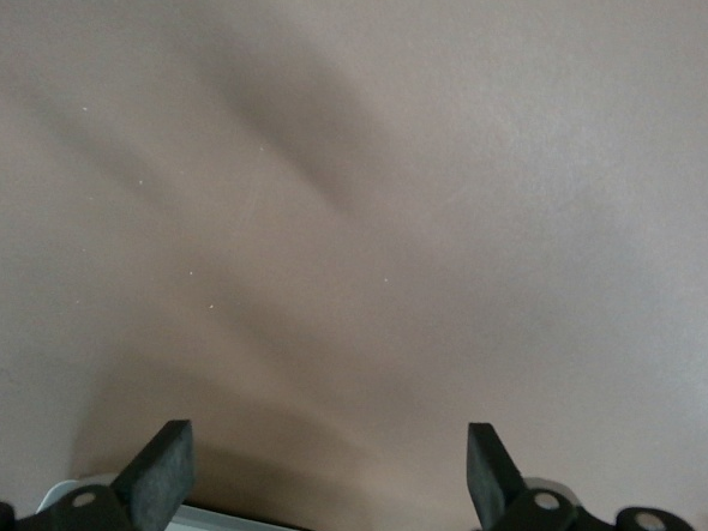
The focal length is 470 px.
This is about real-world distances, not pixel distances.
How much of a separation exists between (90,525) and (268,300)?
0.195 metres

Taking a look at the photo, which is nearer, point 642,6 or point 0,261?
point 642,6

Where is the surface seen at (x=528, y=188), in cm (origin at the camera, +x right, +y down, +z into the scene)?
(9.3, -4.1, 24.5)

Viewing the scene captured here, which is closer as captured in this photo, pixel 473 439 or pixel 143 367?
pixel 473 439

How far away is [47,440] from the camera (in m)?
0.362

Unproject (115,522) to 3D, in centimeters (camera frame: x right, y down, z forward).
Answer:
(-4.9, 5.3, 9.4)

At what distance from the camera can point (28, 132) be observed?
9.34 inches

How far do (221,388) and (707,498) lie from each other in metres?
0.406

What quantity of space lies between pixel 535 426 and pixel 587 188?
186 millimetres

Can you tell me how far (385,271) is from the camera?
27.4 centimetres

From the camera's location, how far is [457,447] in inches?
13.94

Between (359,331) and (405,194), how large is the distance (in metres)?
0.096

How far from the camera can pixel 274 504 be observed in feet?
1.312

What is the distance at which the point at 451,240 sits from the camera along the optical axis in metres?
0.262

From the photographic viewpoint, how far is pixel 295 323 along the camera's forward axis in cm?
29.5

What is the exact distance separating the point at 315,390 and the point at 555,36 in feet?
0.831

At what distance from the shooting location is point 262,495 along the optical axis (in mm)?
394

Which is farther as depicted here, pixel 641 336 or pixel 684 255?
pixel 641 336

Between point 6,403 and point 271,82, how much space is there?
311 mm

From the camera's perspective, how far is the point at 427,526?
412 mm

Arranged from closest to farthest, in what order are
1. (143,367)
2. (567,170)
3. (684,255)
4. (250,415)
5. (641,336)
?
(567,170), (684,255), (641,336), (143,367), (250,415)

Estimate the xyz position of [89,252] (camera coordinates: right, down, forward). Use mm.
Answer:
(-155, -8, 273)

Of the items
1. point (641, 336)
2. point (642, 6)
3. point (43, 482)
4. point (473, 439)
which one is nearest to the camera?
point (473, 439)
